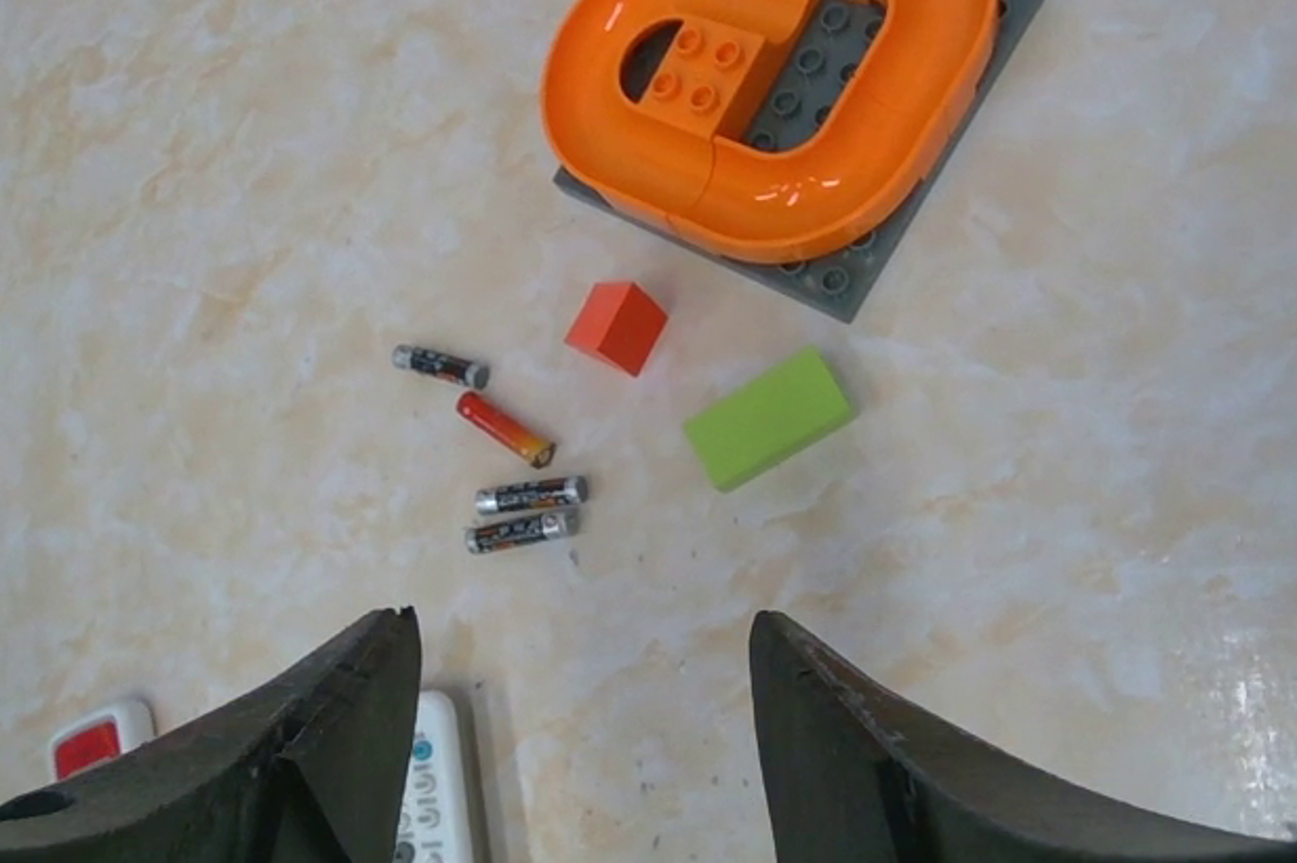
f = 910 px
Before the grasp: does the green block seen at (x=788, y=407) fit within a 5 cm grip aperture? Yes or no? yes
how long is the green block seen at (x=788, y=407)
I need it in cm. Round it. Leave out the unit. 5
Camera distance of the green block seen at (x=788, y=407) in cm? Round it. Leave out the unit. 29
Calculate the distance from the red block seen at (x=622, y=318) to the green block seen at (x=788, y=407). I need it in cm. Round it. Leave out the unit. 6
